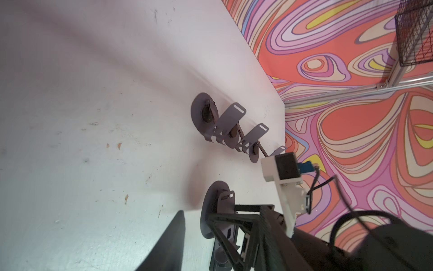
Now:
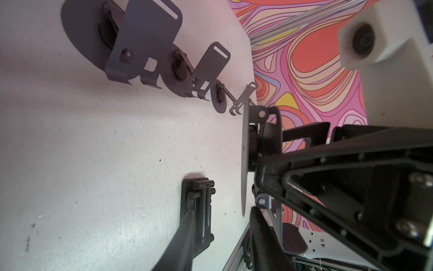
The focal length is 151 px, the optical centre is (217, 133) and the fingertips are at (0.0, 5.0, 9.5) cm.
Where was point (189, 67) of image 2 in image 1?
[240, 132]
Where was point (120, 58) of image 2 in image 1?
[212, 129]
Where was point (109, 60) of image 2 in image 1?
[208, 130]
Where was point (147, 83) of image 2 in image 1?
[219, 141]
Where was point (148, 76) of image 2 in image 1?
[220, 137]
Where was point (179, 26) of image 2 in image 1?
[243, 115]
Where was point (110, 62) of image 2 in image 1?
[207, 131]
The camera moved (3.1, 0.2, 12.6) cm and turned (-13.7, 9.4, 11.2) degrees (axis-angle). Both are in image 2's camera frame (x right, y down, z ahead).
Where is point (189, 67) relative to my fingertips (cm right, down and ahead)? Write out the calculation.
In image 1: (240, 132)
Lens distortion: small, but non-square pixels can throw off triangulation
Depth ≈ 25.5 cm
Right of the camera ≈ -4.7 cm
Down from the camera ≈ -10.4 cm
Offset = (right, down, depth) - fingertips = (-4.7, -10.4, 25.5) - (0.0, 5.0, 9.5) = (-4.7, -15.4, 16.0) cm
Would the fingertips close on that exact spot? no
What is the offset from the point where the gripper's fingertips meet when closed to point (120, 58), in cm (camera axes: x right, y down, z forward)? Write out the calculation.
In image 1: (212, 129)
Lens distortion: small
Without the rotation = (212, 129) rotated by (13.7, -9.4, -11.2) degrees = (182, 95)
Parallax in x = 182 - 120 = 62 px
Pixels from centre = 182 - 217 = -35 px
Depth = (focal length × move right - pixels from centre × move ahead) / parallax = (151 × 3.1 - (-35) × 12.6) / 62 = (468.1 - (-441)) / 62 = 909.1 / 62 = 14.7 cm
Right of the camera ≈ -9.4 cm
Down from the camera ≈ -6.8 cm
Offset = (right, down, depth) - fingertips = (-9.4, -6.8, 14.7) - (0.0, 5.0, 9.5) = (-9.4, -11.8, 5.2) cm
Would the fingertips close on that exact spot? no
